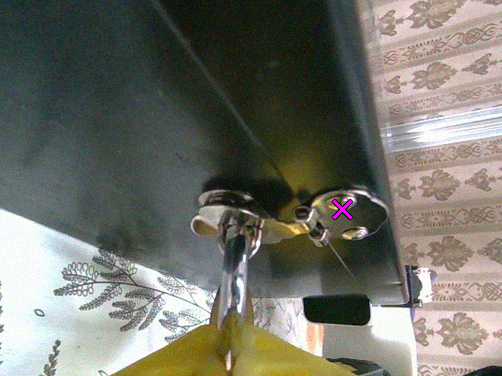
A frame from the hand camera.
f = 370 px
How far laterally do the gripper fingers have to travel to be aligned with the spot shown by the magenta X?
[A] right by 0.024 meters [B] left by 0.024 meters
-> A
